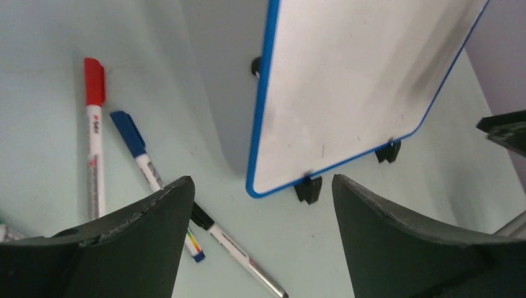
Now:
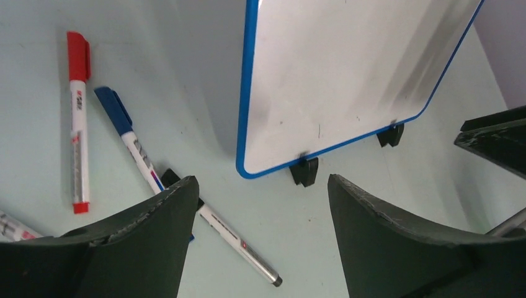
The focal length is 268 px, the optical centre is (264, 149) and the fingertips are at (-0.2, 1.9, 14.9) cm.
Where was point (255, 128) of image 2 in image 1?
[264, 146]
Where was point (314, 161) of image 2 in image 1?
[318, 180]
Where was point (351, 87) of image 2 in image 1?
[354, 109]
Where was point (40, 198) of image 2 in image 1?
[58, 220]
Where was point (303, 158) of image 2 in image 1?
[308, 176]
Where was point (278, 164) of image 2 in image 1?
[284, 184]
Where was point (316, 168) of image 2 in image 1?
[320, 186]
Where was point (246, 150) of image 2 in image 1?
[256, 168]
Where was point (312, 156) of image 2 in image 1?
[316, 175]
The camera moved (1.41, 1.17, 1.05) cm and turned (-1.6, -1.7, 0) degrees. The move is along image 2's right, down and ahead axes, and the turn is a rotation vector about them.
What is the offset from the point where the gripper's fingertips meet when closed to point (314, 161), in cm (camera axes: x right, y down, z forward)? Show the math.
Same point in image 1: (318, 180)
Lens distortion: small
With the camera's turn undone = (318, 180) rotated by (1.6, 1.7, 0) degrees = (326, 173)
Shift in x = 326 - 314 = 12 px
Pixels from centre = 326 - 264 = 62 px
Depth = (focal length * move right - pixels from centre * move ahead) / shift = (268 * 1.41 - 62 * 1.05) / 12 = (377.88 - 65.1) / 12 = 312.78 / 12 = 26.1 cm
Right of the camera = (x - centre x) * depth / focal length = (314 - 264) * 26.1 / 268 = 4.9 cm
Down from the camera = (y - centre y) * depth / focal length = (161 - 149) * 26.1 / 268 = 1.2 cm
Offset = (right, down, depth) - fingertips = (4.9, 1.2, 26.1) - (-0.2, 1.9, 14.9) = (5.1, -0.7, 11.2) cm
Is that point where the fingertips would close? no
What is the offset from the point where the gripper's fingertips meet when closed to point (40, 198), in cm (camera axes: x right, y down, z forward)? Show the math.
Same point in image 1: (58, 220)
Lens distortion: small
With the camera's turn undone = (58, 220) rotated by (1.6, 1.7, 0) degrees = (72, 211)
Shift in x = 72 - 40 = 32 px
Pixels from centre = 72 - 264 = -192 px
Depth = (focal length * move right - pixels from centre * move ahead) / shift = (268 * 1.41 - (-192) * 1.05) / 32 = (377.88 - (-201.6)) / 32 = 579.48 / 32 = 18.1 cm
Right of the camera ≈ -15.4 cm
Down from the camera ≈ 3.4 cm
Offset = (right, down, depth) - fingertips = (-15.4, 3.4, 18.1) - (-0.2, 1.9, 14.9) = (-15.2, 1.5, 3.2) cm
Is that point where the fingertips would close? no
